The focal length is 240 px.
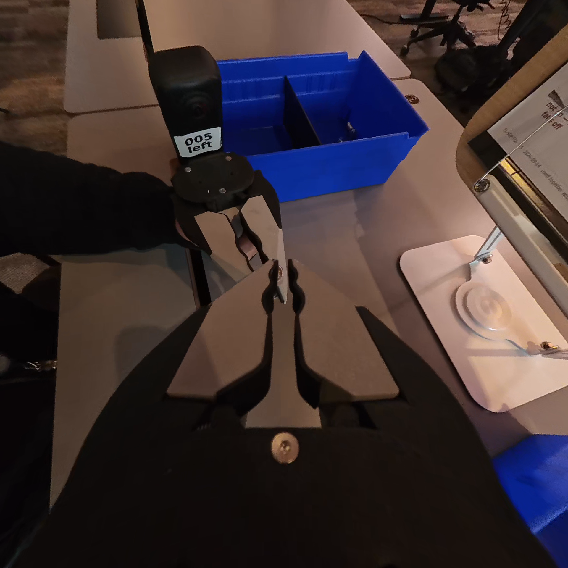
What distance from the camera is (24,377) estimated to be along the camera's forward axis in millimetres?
302

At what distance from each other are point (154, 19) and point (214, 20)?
149 mm

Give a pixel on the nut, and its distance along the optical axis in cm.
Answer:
(279, 271), 12.5 cm

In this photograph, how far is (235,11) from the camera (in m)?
0.649

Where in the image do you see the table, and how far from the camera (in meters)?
(123,307), 0.301 meters

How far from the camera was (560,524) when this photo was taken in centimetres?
23.9

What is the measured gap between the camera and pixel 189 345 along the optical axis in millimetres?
78

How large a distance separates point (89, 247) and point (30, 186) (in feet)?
0.268

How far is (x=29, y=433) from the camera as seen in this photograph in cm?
29.8

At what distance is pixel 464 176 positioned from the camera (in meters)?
0.245

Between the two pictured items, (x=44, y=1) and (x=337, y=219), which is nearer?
(x=337, y=219)

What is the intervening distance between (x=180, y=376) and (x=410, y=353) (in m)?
0.070

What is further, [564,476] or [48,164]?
[48,164]

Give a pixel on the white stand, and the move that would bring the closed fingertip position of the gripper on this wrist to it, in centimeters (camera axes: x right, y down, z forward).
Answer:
(491, 332), offset (27.3, 7.8, 16.1)

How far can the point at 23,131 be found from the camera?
1.454 metres

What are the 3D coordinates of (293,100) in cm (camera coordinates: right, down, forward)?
(1.6, -29.9, 38.9)

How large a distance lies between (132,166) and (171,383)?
457 millimetres

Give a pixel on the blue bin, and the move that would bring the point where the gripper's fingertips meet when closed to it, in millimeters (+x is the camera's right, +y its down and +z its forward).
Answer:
(322,172), offset (56, -146, 190)

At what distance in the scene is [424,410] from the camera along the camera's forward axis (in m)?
0.060

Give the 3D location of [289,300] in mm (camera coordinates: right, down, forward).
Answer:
(7, 23, 321)

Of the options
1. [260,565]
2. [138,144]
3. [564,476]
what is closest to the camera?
[260,565]
